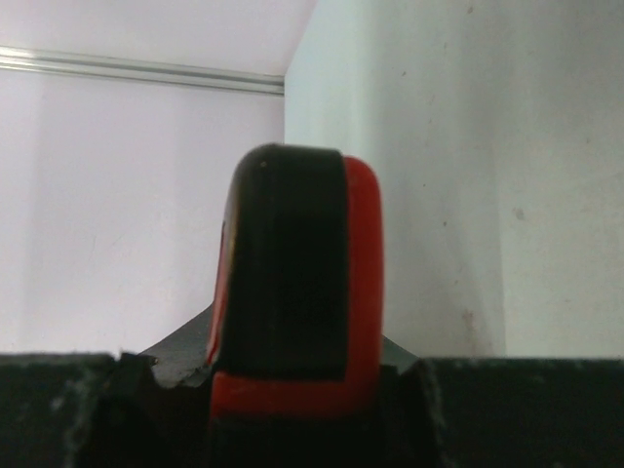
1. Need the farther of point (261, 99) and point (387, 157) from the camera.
point (261, 99)
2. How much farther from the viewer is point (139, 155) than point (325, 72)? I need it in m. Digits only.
0.213
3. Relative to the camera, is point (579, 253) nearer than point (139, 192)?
Yes
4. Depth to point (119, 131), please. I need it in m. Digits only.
0.760
